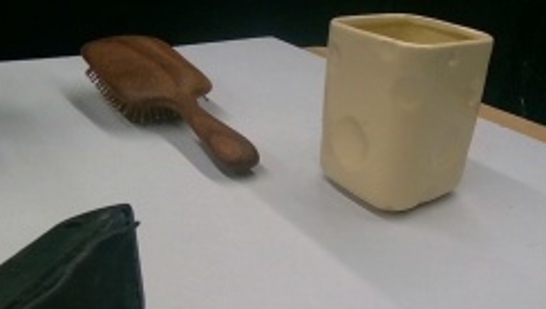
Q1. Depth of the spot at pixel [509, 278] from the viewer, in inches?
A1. Estimated at 9.8 in.

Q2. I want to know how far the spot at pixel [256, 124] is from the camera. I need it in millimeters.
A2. Looks like 441 mm.

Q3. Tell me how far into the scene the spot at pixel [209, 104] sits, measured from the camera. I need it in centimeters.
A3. Roughly 48.4 cm from the viewpoint.

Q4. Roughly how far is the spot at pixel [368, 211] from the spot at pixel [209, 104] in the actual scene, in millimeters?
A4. That's roughly 229 mm.

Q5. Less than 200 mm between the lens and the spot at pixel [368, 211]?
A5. Nope.

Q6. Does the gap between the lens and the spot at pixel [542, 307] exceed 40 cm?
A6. Nope.

